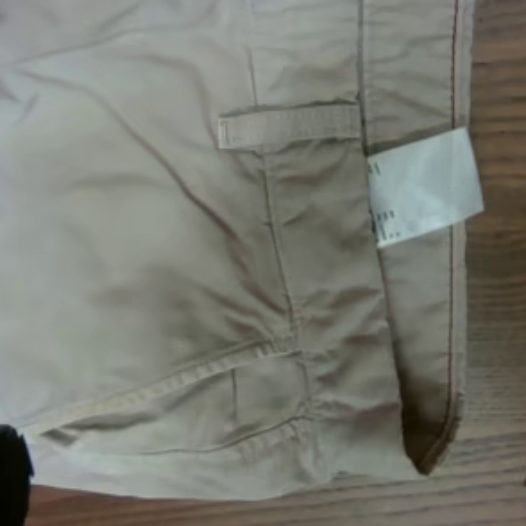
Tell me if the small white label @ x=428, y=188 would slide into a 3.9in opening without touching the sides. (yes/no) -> yes
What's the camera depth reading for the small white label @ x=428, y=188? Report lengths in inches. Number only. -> 9
